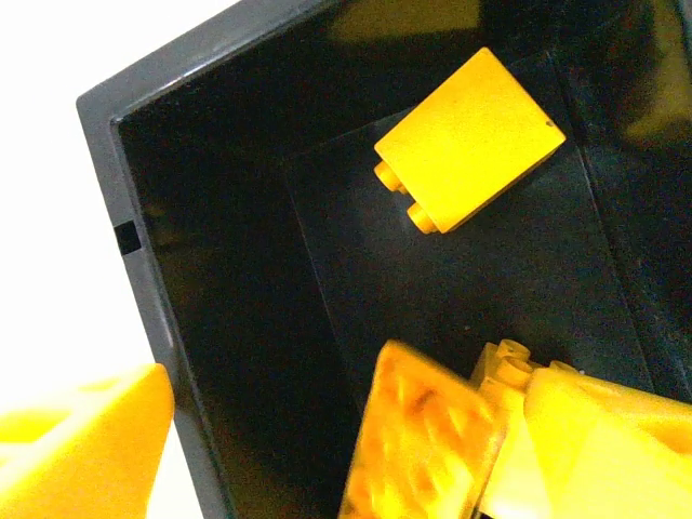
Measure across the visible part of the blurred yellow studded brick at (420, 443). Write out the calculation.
Real size ≈ 3.6 cm
Endpoints: (360, 428), (493, 462)
Apparent size = √((493 − 360)² + (462 − 428)²) = 137 px
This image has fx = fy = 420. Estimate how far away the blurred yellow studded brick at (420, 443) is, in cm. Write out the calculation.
Distance = focal length × real size / apparent size = 420 × 3.6 / 137 = 11.0 cm
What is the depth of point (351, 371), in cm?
15.8
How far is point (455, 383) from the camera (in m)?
0.115
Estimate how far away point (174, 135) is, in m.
0.106
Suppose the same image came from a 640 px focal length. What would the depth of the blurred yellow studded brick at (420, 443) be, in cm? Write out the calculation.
Distance = focal length × real size / apparent size = 640 × 3.6 / 137 = 16.8 cm
